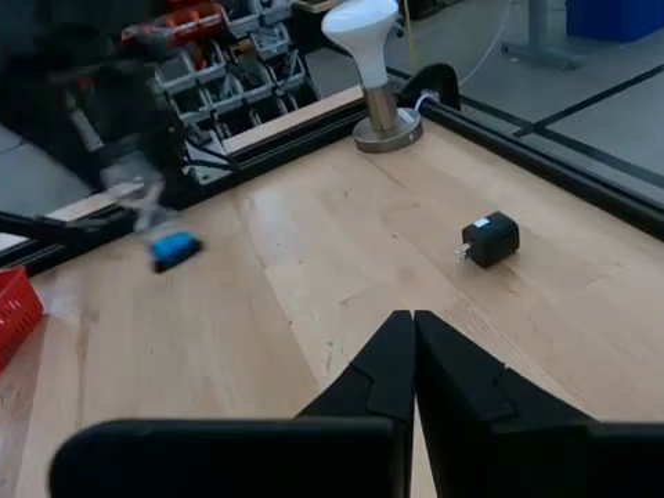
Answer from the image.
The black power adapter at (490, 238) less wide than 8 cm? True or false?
true

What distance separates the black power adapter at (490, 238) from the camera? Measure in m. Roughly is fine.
approximately 0.38 m

